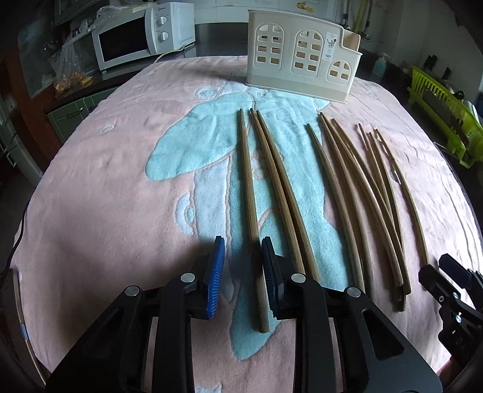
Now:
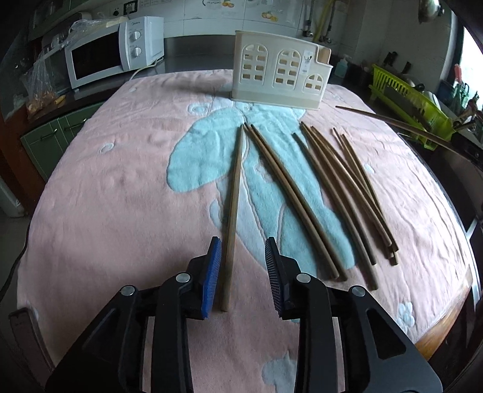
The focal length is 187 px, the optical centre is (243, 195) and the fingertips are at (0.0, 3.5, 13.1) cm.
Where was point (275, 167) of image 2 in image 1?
[270, 160]
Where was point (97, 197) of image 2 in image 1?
[84, 178]
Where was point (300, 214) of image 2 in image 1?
[284, 225]
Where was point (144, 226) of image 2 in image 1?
[108, 212]
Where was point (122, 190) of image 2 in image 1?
[104, 173]
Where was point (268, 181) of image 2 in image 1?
[257, 178]
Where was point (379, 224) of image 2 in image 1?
[393, 252]
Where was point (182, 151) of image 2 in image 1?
[171, 136]
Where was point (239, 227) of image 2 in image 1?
[203, 229]
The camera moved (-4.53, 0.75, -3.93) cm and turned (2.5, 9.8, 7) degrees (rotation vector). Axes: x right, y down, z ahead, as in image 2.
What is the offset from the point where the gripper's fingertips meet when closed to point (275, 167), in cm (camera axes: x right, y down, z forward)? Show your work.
Match in image 1: (270, 160)
Lens distortion: small
Corrected for the turn = (270, 160) rotated by (-2.5, -9.8, -7) degrees = (234, 168)
Shift in x = 234 − 275 = -41 px
Pixels from centre = 234 − 243 = -9 px
Depth = (focal length × move right − pixels from centre × move ahead) ÷ shift = (187 × (-4.53) − (-9) × (-3.93)) ÷ (-41) = (-847.11 − 35.37) ÷ (-41) = -882.48 ÷ (-41) = 21.5 cm
Right of the camera = (x − centre x) × depth ÷ focal length = (275 − 243) × 21.5 ÷ 187 = 3.7 cm
Down from the camera = (y − centre y) × depth ÷ focal length = (167 − 195) × 21.5 ÷ 187 = -3.2 cm
Offset = (right, down, depth) − fingertips = (3.7, -3.2, 21.5) − (0.0, 3.5, 13.1) = (3.7, -6.7, 8.4) cm
Is that point where the fingertips would close? no
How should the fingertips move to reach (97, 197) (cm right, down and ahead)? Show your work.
Match in image 1: (84, 178)
Lens distortion: too large to triangulate
Depth ≈ 16.3 cm
Right of the camera ≈ -16.4 cm
Down from the camera ≈ 0.2 cm
Offset = (right, down, depth) − fingertips = (-16.4, 0.2, 16.3) − (0.0, 3.5, 13.1) = (-16.4, -3.3, 3.2) cm
Is that point where the fingertips would close? no
